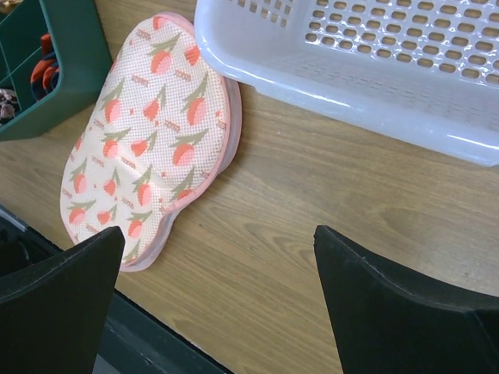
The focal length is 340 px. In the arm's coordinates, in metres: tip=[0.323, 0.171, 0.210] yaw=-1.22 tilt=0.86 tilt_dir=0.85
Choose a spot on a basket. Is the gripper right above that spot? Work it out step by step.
Basket: at (398, 60)
Going straight down, the gripper lands at: (325, 182)
Gap right in the image ≈ 0.059 m
Gap up in the image ≈ 0.103 m
Image right, in the arm's axes = (cos(yaw), sin(yaw)) = (cos(-1.22), sin(-1.22)) = (0.344, -0.939)
Image up, in the arm's axes = (-sin(yaw), cos(yaw)) = (0.939, 0.344)
Move = gap right × image right + gap up × image up = 0.059 × (0.344, -0.939) + 0.103 × (0.939, 0.344) = (0.117, -0.020) m
Goal = tip + move = (0.323, 0.171) + (0.117, -0.020) = (0.440, 0.151) m
Distance to move = √(0.117² + (-0.020)²) = 0.119 m
Lined up (within 0.02 m)? 0.119 ≥ 0.02, so no
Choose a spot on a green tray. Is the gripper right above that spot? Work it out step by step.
Green tray: at (58, 9)
Going straight down, the gripper lands at: (325, 182)
Gap right in the image ≈ -0.266 m
Gap up in the image ≈ 0.183 m
Image right, in the arm's axes = (cos(yaw), sin(yaw)) = (cos(-1.22), sin(-1.22)) = (0.344, -0.939)
Image up, in the arm's axes = (-sin(yaw), cos(yaw)) = (0.939, 0.344)
Move = gap right × image right + gap up × image up = -0.266 × (0.344, -0.939) + 0.183 × (0.939, 0.344) = (0.080, 0.313) m
Goal = tip + move = (0.323, 0.171) + (0.080, 0.313) = (0.403, 0.484) m
Distance to move = √(0.080² + 0.313²) = 0.323 m
Lined up (within 0.02 m)? 0.323 ≥ 0.02, so no
